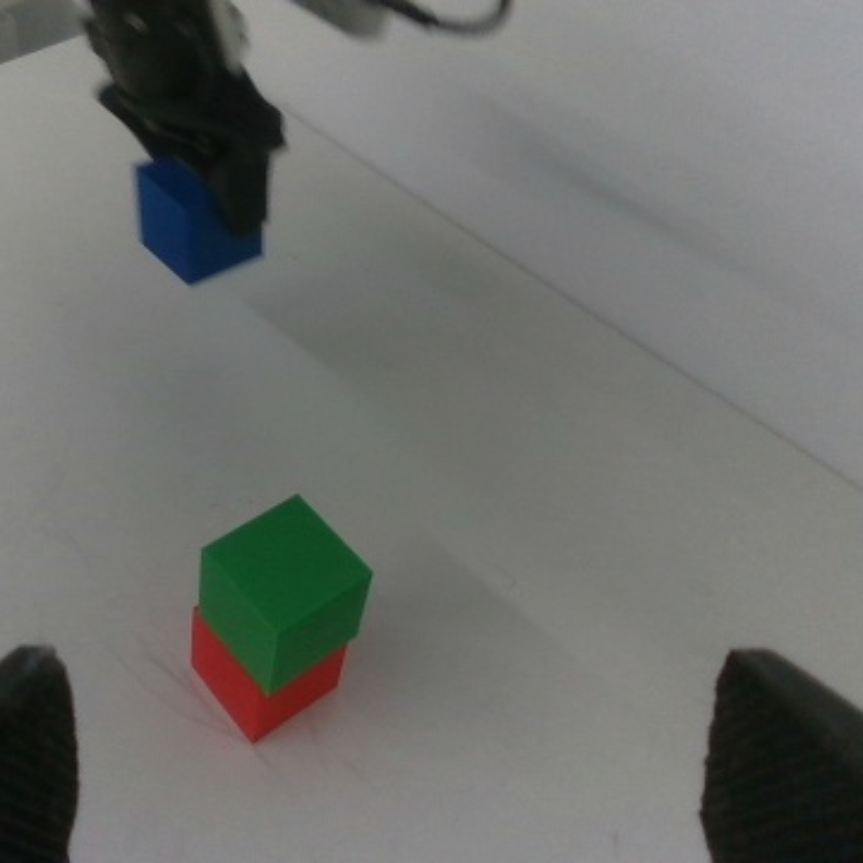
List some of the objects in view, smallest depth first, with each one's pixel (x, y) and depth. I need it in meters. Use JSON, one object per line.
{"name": "green cube", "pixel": [281, 590], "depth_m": 0.421}
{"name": "red cube", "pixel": [231, 684], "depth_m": 0.473}

